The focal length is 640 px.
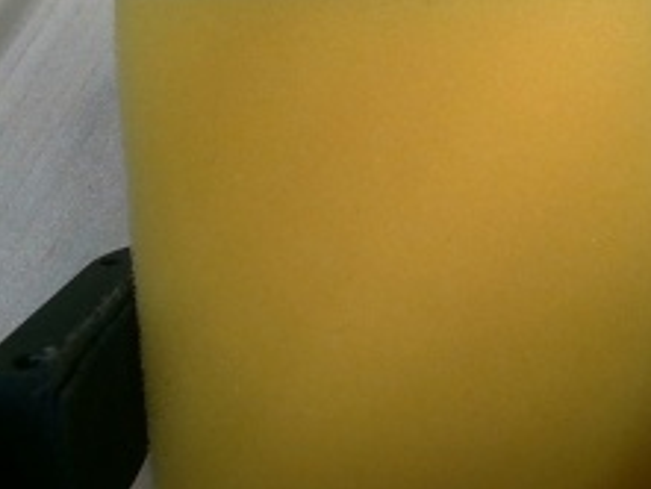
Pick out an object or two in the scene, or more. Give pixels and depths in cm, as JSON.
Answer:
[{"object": "sponge", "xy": [422, 278], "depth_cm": 6.6}]

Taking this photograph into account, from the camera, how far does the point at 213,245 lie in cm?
6.9

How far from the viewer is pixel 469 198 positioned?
66 mm

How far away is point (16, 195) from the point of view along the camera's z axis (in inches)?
4.22

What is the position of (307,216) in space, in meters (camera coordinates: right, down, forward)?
(-0.002, -0.003, 0.067)

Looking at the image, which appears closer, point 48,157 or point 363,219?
point 363,219

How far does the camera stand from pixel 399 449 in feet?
0.22

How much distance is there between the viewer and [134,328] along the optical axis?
8.0 cm

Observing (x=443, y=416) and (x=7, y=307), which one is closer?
(x=443, y=416)

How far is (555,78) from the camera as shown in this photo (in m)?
0.08

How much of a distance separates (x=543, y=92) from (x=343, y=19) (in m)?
0.03

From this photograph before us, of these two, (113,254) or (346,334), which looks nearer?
(346,334)

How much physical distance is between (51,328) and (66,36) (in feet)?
0.19

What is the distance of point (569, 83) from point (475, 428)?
4.3 cm

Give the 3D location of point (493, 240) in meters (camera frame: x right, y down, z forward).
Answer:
(0.018, 0.000, 0.066)

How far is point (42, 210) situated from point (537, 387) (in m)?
0.08

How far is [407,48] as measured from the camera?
75mm

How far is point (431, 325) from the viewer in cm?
6.7
